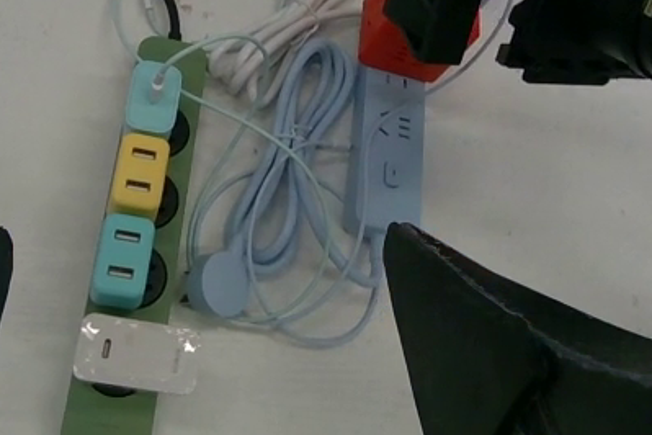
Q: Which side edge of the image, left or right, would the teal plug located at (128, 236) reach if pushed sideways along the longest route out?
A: right
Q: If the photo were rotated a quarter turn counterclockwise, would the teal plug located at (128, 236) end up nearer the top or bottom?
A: bottom
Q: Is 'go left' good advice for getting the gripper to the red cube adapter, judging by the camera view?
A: no
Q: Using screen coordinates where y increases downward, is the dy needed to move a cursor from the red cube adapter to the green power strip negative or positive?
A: positive
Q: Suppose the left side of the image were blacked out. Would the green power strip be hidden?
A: yes
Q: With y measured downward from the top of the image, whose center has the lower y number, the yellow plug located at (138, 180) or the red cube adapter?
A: the red cube adapter
